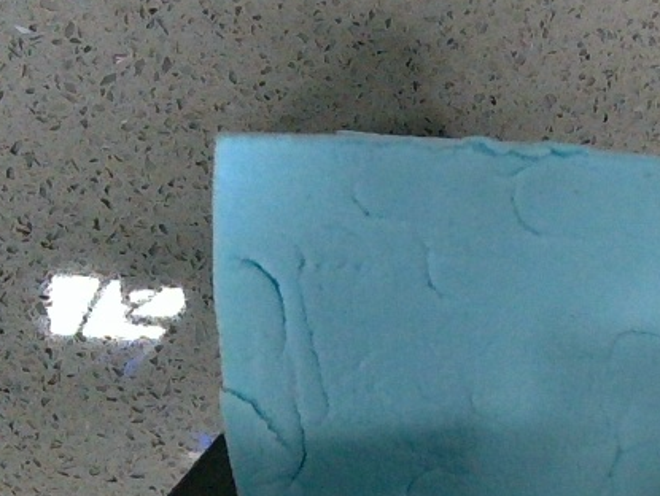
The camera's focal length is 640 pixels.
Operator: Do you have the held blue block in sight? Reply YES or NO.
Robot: YES
